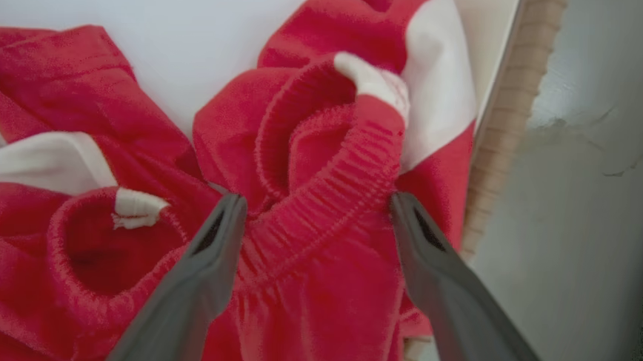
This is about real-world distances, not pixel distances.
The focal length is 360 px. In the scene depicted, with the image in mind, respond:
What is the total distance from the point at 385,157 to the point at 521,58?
0.053 m

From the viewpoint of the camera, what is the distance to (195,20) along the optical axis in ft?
0.535

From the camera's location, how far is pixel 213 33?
0.546ft

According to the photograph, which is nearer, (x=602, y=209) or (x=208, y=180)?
(x=208, y=180)

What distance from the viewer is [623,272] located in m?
0.327

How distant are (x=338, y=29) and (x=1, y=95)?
0.127 m

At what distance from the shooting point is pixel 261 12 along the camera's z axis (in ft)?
0.552

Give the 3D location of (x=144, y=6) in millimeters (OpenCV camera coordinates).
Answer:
(-79, -78, 156)

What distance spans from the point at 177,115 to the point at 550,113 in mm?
276

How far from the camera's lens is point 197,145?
156 millimetres

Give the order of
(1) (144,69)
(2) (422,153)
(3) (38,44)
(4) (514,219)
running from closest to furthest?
1. (2) (422,153)
2. (3) (38,44)
3. (1) (144,69)
4. (4) (514,219)

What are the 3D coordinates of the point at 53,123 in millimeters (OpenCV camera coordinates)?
(-111, -23, 143)

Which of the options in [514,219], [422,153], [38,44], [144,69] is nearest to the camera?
[422,153]

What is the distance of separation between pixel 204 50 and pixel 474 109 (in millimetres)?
124

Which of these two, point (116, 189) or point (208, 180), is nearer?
point (116, 189)

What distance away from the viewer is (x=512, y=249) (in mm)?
306

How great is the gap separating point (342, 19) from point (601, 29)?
27.1 centimetres

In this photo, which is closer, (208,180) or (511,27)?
(511,27)

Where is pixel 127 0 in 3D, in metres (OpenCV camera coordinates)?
(-0.086, -0.080, 0.153)

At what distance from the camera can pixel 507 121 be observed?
0.361 feet

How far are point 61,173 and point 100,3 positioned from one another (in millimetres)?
77

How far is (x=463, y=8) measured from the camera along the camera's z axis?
130 mm

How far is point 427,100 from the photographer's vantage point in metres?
0.106
